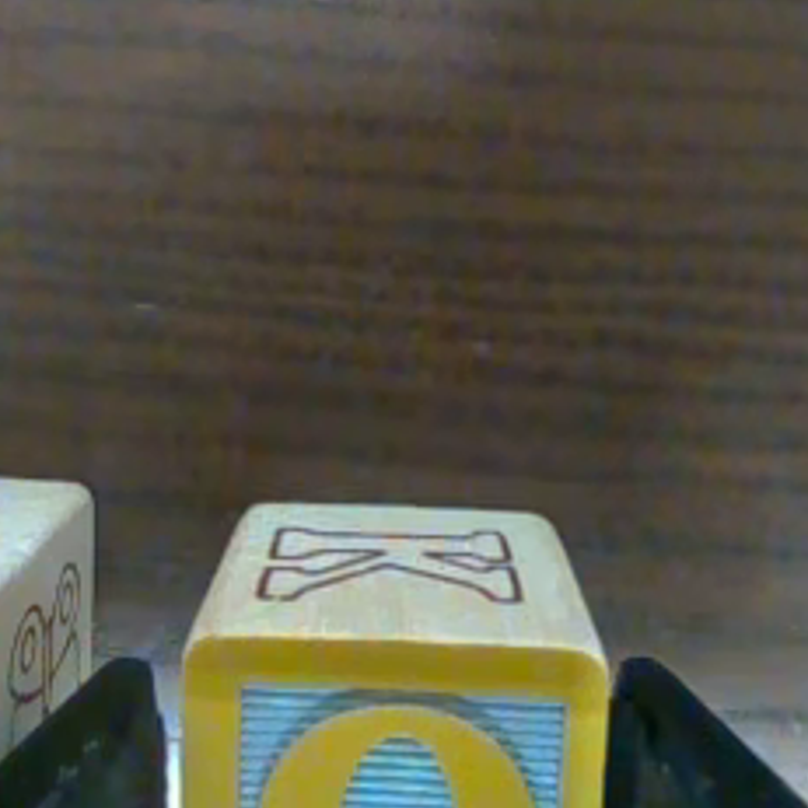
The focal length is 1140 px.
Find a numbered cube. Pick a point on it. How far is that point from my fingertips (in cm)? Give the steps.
Where the fingertips would meet: at (358, 730), depth ≈ 9.5 cm
Numbered cube: at (397, 673), depth ≈ 7.7 cm
Forward = object depth − fingertip depth = 7.7 − 9.5 = -1.8 cm
Right of the fingertips ≈ 0.3 cm
Down from the fingertips ≈ -1.0 cm
Straight-line distance = √(forward² + right² + down²) = √((-1.8)² + 0.3² + (-1.0)²) = 2.1 cm
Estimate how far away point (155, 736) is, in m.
0.088
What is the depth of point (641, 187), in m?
0.102
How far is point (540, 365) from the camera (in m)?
0.104
